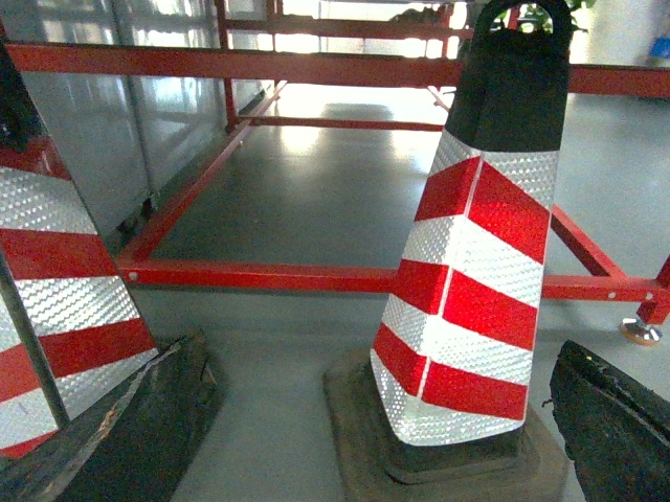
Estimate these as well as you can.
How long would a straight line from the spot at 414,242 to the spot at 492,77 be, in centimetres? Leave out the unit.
23.2
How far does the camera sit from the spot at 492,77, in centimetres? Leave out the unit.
41.7
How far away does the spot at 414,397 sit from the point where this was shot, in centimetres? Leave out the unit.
57.3
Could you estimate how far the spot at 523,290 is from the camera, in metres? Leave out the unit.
0.519
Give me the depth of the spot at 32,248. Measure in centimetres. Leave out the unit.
45.7
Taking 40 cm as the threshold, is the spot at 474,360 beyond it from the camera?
Yes.
